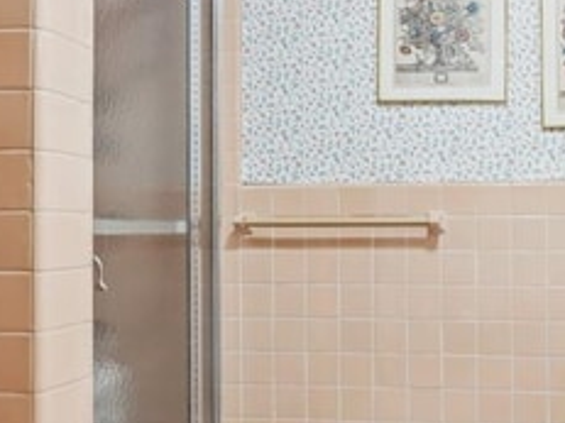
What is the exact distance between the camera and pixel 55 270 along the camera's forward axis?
1.37 metres

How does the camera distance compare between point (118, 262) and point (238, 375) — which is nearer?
point (118, 262)

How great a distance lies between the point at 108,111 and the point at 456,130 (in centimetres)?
101

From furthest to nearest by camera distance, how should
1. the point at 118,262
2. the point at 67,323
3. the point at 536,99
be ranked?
the point at 536,99 → the point at 118,262 → the point at 67,323

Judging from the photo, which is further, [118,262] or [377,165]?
[377,165]

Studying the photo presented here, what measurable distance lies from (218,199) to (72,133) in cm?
96

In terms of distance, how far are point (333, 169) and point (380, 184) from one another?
16cm

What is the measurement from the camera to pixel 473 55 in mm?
2175

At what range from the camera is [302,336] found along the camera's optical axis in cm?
227

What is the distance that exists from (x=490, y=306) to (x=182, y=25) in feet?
4.03

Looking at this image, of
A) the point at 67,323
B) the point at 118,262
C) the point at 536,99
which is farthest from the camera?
the point at 536,99

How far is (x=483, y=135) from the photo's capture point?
2.16 metres

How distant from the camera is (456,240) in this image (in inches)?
84.7

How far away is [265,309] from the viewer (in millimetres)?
2314

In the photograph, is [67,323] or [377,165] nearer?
[67,323]

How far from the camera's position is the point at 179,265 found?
7.01 ft

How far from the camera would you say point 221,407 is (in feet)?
7.65

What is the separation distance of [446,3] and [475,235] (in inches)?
28.5

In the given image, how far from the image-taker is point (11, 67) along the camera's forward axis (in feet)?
4.48

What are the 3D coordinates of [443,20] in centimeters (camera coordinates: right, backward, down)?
(51, -220, -59)

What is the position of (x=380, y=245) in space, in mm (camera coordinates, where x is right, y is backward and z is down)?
(316, -2222, 110)

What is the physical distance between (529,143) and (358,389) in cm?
93

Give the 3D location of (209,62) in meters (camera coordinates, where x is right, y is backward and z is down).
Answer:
(-0.21, -2.37, -0.46)
